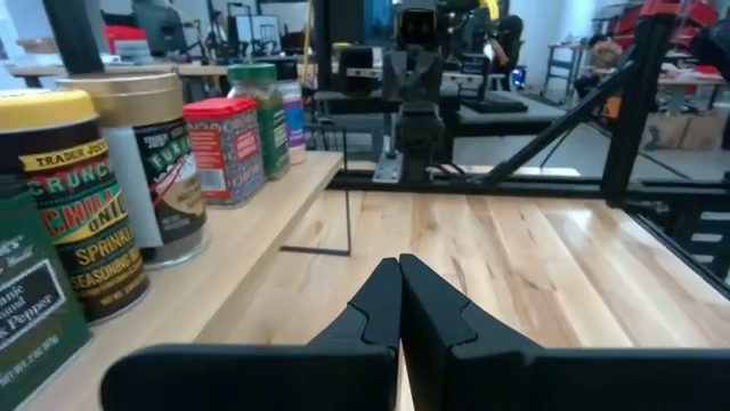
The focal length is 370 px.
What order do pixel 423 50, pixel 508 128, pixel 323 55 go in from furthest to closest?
pixel 508 128
pixel 323 55
pixel 423 50

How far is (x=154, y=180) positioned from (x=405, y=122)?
51.8 centimetres

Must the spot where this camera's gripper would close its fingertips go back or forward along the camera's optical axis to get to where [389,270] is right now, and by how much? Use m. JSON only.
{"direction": "back", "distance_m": 0.017}

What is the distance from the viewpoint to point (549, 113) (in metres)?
1.324

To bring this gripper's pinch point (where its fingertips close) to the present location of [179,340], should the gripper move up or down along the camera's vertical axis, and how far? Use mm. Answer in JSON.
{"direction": "down", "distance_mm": 45}

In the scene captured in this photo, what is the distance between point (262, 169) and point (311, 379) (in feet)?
1.134

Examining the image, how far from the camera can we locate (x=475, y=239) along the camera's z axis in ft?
1.902

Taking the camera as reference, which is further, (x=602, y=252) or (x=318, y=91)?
(x=318, y=91)

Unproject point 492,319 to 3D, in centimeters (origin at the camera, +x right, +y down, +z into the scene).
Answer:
(2.2, 2.0, 6.6)

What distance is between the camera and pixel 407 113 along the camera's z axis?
66.2 cm

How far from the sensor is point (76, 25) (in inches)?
57.57

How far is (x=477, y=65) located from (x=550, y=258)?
28.5cm

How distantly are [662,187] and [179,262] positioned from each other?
841 millimetres

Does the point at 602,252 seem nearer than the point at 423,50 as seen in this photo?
No

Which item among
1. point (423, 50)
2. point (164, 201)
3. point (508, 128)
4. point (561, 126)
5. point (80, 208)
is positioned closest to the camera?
point (80, 208)

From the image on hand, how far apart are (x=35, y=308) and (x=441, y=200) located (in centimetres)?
64.6

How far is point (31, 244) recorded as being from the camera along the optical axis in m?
0.147

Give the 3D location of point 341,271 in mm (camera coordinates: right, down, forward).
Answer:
(-36, 85, 506)

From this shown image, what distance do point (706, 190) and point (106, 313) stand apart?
92.5 centimetres

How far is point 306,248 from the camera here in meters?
0.564

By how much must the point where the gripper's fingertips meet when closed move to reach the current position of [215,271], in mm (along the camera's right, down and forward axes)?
(-107, 20, 123)

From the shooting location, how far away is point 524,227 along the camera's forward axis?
61.0 centimetres

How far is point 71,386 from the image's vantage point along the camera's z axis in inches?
6.06

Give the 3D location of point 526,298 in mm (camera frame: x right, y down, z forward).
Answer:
(190, 107, 441)

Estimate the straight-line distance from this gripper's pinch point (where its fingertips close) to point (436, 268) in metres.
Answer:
0.408

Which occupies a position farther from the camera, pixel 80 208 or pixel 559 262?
pixel 559 262

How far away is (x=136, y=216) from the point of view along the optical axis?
0.213 meters
